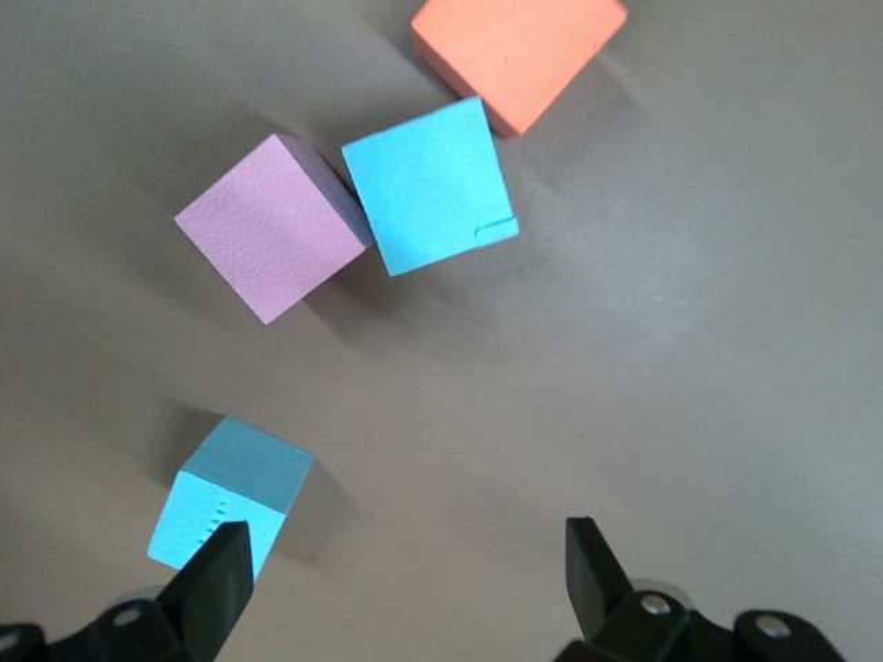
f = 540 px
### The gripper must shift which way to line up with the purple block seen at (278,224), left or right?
left

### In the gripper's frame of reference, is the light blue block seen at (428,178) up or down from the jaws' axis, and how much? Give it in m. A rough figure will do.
up by 0.12 metres

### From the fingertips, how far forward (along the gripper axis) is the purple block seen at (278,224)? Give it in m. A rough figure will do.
approx. 0.08 metres

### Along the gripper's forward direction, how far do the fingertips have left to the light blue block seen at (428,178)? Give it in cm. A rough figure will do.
approx. 8 centimetres

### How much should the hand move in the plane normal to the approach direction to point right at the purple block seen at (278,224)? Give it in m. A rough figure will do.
left by 0.06 metres, then up by 0.10 metres

